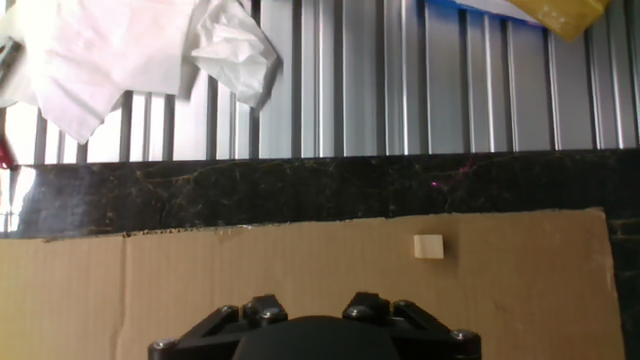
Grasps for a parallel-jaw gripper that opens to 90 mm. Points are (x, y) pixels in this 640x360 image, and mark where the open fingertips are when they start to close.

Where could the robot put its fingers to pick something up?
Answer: [[402, 245], [449, 247]]

